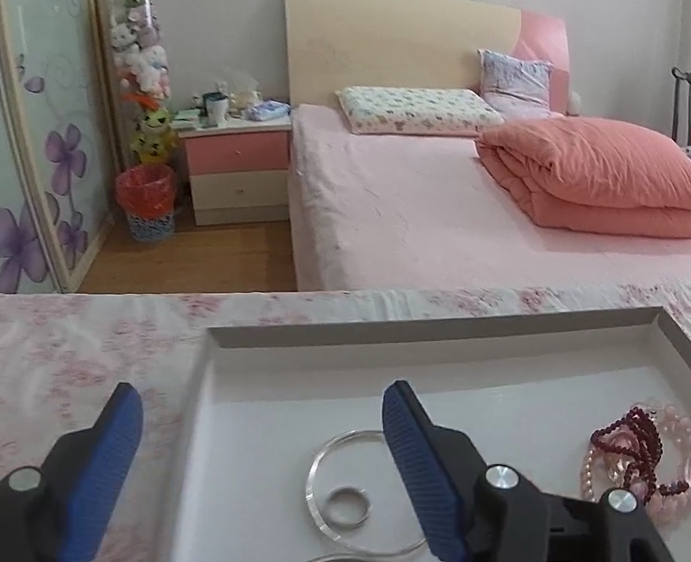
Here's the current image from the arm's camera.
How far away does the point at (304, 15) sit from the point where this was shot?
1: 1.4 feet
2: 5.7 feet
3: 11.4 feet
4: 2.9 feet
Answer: 2
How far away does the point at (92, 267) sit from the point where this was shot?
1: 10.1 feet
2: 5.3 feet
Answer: 2
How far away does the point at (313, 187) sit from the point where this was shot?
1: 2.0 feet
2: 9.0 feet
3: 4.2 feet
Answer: 3
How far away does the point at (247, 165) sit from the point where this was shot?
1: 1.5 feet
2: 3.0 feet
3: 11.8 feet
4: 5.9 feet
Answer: 4
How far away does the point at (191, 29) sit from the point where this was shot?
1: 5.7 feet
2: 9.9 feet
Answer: 1
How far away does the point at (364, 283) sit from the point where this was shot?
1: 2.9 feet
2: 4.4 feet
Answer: 1
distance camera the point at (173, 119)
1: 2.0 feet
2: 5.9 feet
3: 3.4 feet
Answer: 2
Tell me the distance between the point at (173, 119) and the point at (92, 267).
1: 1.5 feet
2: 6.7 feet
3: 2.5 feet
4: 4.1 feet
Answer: 3
